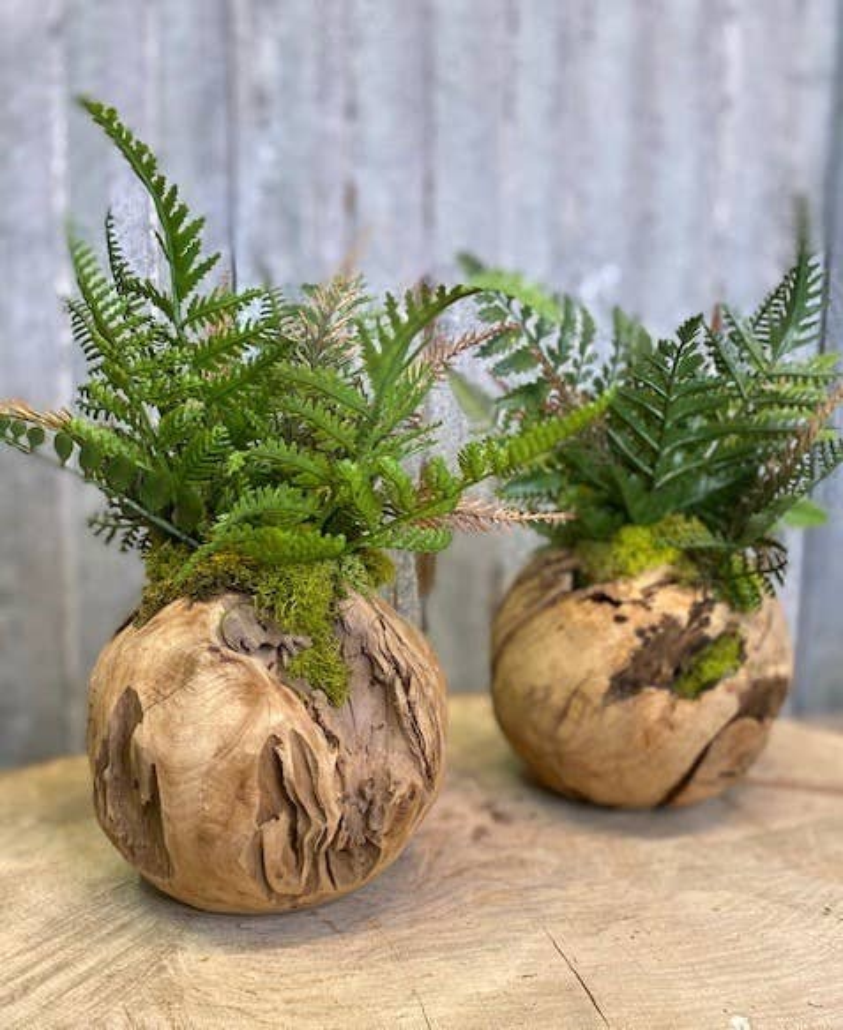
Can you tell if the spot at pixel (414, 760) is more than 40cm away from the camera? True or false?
True.
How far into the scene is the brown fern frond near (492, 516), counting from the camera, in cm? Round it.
Roughly 64cm.
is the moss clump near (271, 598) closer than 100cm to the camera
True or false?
True.
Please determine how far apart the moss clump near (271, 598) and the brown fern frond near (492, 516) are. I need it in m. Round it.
Roughly 0.10m.
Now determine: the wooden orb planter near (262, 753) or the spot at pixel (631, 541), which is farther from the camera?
The spot at pixel (631, 541).
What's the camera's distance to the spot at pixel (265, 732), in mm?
Roughly 613mm.
